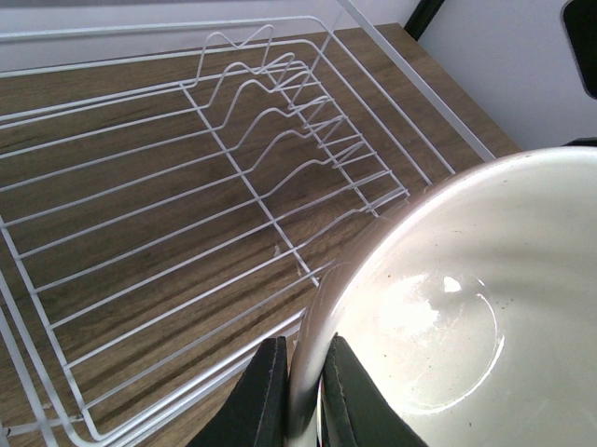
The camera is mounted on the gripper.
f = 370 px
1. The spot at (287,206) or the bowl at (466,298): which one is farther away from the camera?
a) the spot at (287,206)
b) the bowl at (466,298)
a)
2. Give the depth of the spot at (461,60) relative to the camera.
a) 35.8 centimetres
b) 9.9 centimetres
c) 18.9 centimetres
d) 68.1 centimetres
d)
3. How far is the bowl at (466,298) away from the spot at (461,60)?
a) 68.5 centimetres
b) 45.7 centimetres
a)
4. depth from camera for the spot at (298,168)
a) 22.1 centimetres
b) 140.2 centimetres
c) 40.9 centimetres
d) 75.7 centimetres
c)
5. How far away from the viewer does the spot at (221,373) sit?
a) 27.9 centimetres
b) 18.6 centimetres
a)
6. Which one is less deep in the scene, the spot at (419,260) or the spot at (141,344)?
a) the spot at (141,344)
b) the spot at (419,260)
b)
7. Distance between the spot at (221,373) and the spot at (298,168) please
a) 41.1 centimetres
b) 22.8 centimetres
b)
